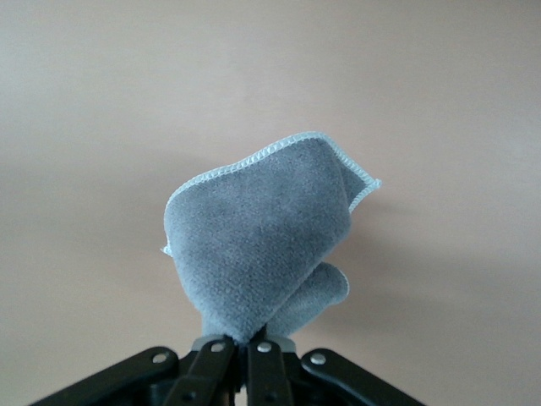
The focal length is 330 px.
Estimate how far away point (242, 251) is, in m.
0.137
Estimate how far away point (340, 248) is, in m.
0.401
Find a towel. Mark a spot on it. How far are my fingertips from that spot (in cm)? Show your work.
Where the fingertips would meet: at (251, 323), depth ≈ 16.4 cm
Towel: at (252, 226), depth ≈ 14.6 cm
Ahead = object depth - fingertip depth = 14.6 - 16.4 = -1.8 cm
Right of the fingertips ≈ 0.2 cm
Down from the fingertips ≈ -5.0 cm
Distance = √(ahead² + right² + down²) = √((-1.8)² + 0.2² + (-5.0)²) = 5.3 cm
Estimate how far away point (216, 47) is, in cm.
39.1
